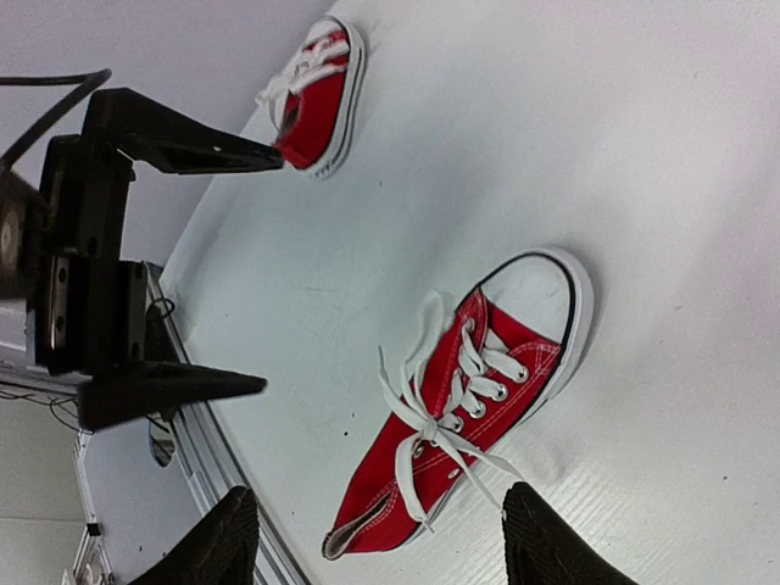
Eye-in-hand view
what depth is the shoe near [485, 365] at
1) 241 millimetres 2) 116 millimetres
1)
quick check: the shoe near [485, 365] left or right of the tool tip
1) right 2) left
1)
